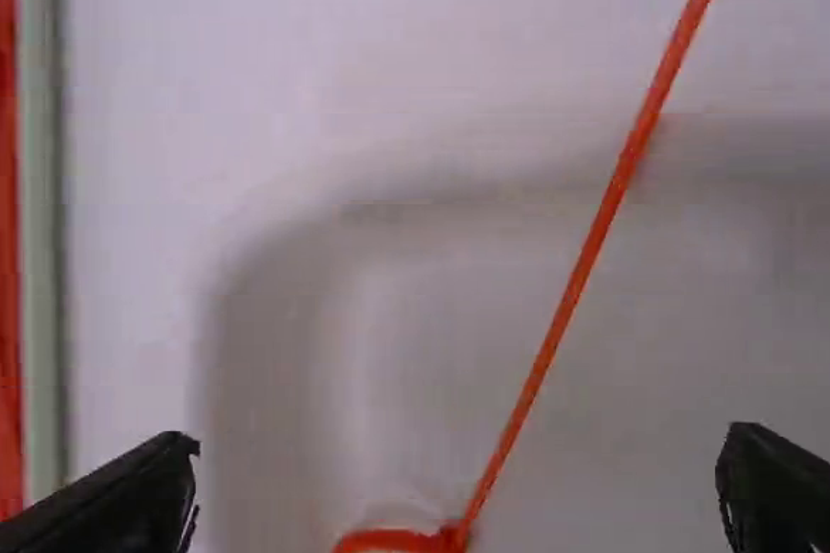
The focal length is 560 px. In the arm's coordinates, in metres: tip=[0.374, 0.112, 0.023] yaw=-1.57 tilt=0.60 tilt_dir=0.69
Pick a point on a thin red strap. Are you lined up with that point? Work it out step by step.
Thin red strap: pixel (443, 548)
Spot straight below the gripper: (547, 387)
Gap right in the picture ≈ -0.030 m
Gap up in the picture ≈ -0.048 m
Picture right, in the arm's axes = (cos(yaw), sin(yaw)) = (cos(-1.57), sin(-1.57)) = (0.001, -1.000)
Picture up, in the arm's axes = (-sin(yaw), cos(yaw)) = (1.000, 0.001)
Move = gap right · picture right + gap up · picture up = -0.030 · (0.001, -1.000) + (-0.048) · (1.000, 0.001) = (-0.048, 0.030) m
Target = tip + move = (0.374, 0.112) + (-0.048, 0.030) = (0.326, 0.142) m
Length of the move = √((-0.048)² + 0.030²) = 0.057 m
Lined up (within 0.02 m)? 0.057 ≥ 0.02, so no
